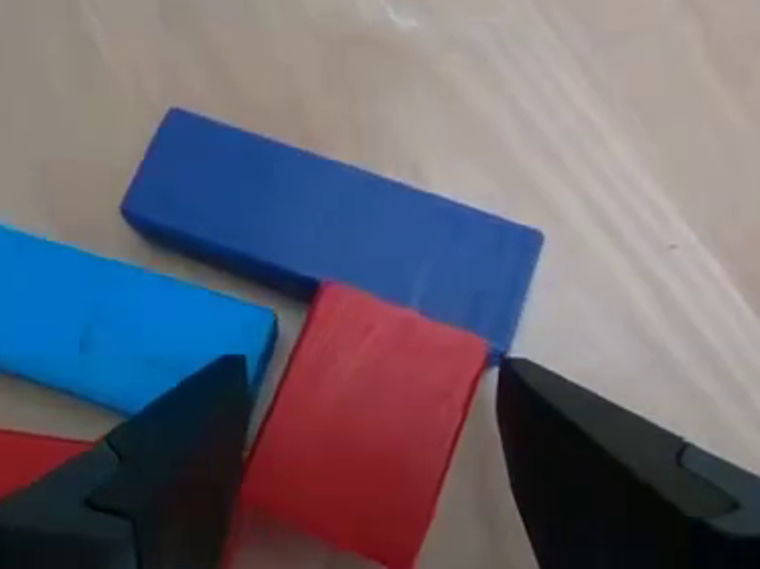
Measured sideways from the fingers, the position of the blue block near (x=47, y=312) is 5.4 cm left.
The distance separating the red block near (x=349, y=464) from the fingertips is 1.7 cm.
